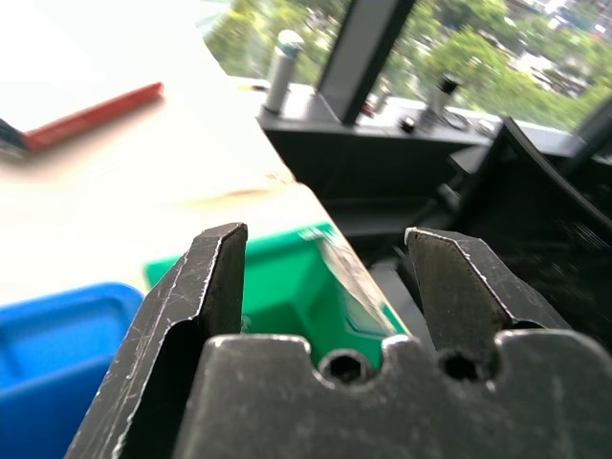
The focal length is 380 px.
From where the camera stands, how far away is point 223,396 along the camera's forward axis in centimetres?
5.0

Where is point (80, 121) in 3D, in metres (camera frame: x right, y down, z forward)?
(-0.198, -0.096, 0.335)

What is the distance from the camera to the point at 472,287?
0.071 metres

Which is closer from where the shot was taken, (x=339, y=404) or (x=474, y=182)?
(x=339, y=404)

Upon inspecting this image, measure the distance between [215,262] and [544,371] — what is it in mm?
56

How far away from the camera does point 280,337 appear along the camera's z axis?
2.38 inches

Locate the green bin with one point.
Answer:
[286, 281]

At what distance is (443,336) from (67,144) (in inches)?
13.84

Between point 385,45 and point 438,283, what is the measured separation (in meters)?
0.841

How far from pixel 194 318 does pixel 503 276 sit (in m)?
0.056

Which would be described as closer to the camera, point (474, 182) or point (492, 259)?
point (492, 259)

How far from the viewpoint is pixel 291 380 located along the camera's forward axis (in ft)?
0.175

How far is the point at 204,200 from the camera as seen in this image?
1.112 feet

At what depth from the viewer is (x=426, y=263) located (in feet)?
0.309

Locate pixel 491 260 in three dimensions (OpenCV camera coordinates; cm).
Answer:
(3.8, 0.6, 7.5)

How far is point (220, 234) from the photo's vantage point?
8.2cm

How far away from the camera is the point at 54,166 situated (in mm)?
305

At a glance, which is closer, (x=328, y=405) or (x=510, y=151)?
(x=328, y=405)
